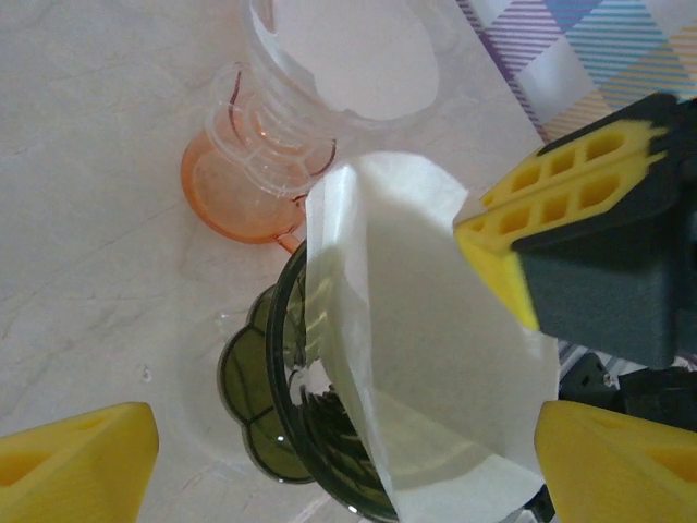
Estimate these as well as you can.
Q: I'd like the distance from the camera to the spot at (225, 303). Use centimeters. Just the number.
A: 31.0
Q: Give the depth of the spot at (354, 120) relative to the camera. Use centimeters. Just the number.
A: 18.8
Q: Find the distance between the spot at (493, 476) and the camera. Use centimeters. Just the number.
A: 13.3
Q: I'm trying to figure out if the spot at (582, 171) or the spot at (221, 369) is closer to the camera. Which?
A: spot at (582, 171)
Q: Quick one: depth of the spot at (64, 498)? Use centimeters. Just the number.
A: 6.4
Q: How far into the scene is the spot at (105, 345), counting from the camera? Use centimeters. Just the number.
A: 26.4
